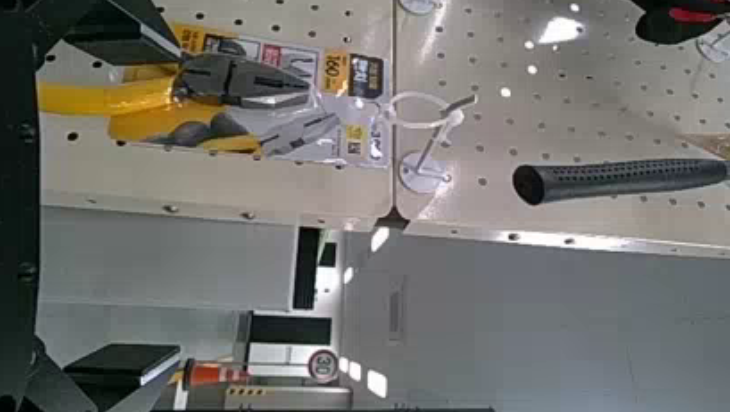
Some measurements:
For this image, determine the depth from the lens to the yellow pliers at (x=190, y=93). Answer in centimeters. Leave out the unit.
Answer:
18.0
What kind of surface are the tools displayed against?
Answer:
They are displayed against a light-coloured pegboard panel with rows of small holes.
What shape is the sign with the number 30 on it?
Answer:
Round
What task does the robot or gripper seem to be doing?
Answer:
Reaching for a packaged hand tool
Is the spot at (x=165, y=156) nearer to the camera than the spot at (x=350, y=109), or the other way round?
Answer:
spot at (x=350, y=109)
